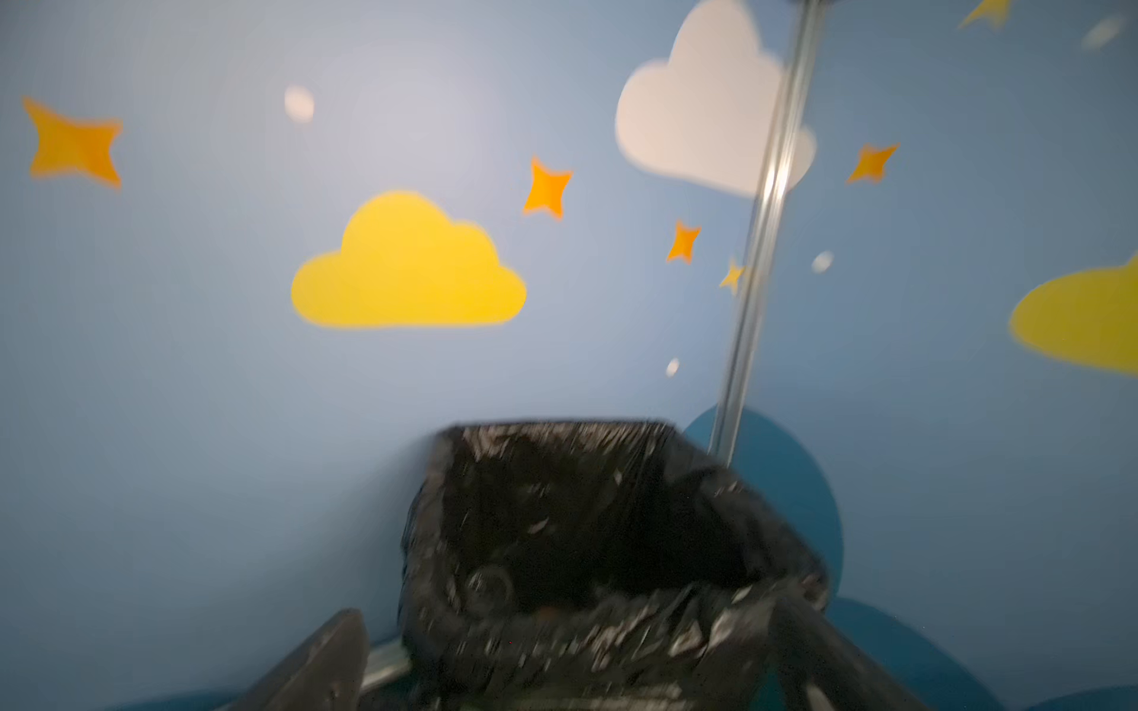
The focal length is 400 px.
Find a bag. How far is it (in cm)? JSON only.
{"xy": [555, 621], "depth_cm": 22.5}
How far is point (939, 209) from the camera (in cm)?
51.3
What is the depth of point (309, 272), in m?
0.370
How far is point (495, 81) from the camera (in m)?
0.396
